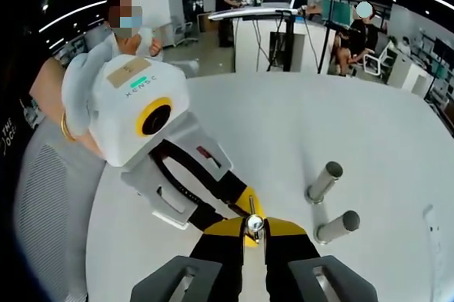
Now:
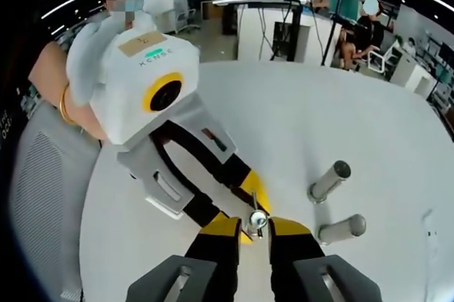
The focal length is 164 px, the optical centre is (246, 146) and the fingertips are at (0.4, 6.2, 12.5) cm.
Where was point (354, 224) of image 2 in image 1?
[347, 220]
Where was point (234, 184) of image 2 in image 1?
[231, 200]
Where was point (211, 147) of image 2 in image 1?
[206, 165]
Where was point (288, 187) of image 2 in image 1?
[286, 190]
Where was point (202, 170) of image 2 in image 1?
[201, 186]
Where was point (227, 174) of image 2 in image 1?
[223, 191]
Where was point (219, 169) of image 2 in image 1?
[215, 186]
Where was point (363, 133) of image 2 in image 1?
[358, 135]
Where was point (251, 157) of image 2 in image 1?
[249, 165]
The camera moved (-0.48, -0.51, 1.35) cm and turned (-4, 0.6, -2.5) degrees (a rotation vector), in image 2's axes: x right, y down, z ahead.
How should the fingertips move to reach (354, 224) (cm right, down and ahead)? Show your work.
Match in image 1: (347, 220)
Lens distortion: too large to triangulate
Depth by eye ≈ 9.9 cm
Right of the camera ≈ 8.6 cm
Down from the camera ≈ 6.2 cm
Offset = (right, down, depth) - fingertips = (8.6, 6.2, 9.9) - (0.4, 6.2, 12.5) = (8.2, 0.0, -2.6) cm
Between the fingers? no
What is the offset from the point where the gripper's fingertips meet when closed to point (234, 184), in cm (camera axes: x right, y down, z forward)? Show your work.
Match in image 1: (231, 200)
Lens distortion: too large to triangulate
Depth by eye ≈ 13.4 cm
Right of the camera = (x - centre x) × depth / focal length = (234 - 246) × 13.4 / 164 = -1.0 cm
Down from the camera = (y - centre y) × depth / focal length = (184 - 146) × 13.4 / 164 = 3.1 cm
Offset = (right, down, depth) - fingertips = (-1.0, 3.1, 13.4) - (0.4, 6.2, 12.5) = (-1.4, -3.1, 0.9) cm
Between the fingers? no
